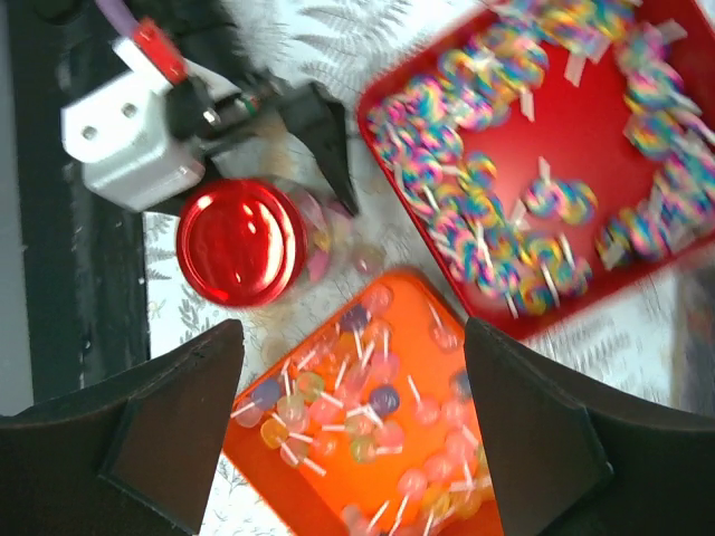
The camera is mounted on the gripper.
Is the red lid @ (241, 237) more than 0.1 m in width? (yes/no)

no

